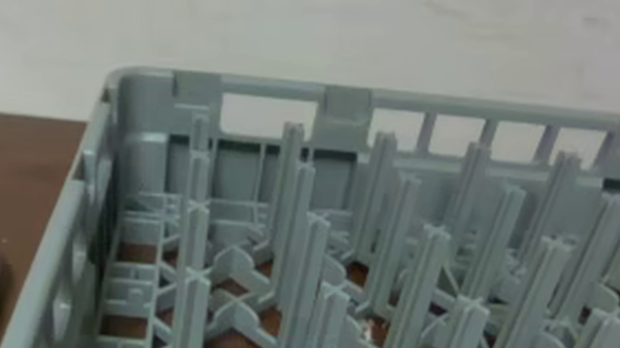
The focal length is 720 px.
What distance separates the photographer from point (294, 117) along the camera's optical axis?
51.7cm

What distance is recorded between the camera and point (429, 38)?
0.583m

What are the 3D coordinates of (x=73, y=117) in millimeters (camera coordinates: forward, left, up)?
(584, 198, 48)

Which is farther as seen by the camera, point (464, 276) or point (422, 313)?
point (464, 276)

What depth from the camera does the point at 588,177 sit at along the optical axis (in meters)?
0.456

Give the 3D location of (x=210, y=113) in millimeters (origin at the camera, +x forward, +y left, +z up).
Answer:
(428, 60, 36)

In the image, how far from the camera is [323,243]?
0.320 metres

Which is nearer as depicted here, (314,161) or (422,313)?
(422,313)

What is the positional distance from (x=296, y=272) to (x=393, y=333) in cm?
5.6

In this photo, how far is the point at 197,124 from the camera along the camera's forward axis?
42.5 cm

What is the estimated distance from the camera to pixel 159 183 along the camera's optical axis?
0.430 meters

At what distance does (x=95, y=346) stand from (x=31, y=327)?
0.126 metres

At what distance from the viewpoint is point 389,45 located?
0.583 m

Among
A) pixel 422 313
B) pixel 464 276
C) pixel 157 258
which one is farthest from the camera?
pixel 464 276

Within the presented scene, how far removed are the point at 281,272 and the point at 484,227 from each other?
12.1 centimetres

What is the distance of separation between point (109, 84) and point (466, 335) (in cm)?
23.0

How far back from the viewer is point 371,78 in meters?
0.593

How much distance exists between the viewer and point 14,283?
1.246 ft

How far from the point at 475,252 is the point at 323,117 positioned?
0.380 ft

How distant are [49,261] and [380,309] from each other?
22.2cm

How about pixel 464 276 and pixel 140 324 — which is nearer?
pixel 140 324

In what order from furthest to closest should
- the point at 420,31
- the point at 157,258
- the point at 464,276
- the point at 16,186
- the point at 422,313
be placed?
the point at 420,31, the point at 16,186, the point at 464,276, the point at 157,258, the point at 422,313

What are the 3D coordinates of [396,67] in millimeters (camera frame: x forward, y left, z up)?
(591, -63, 82)
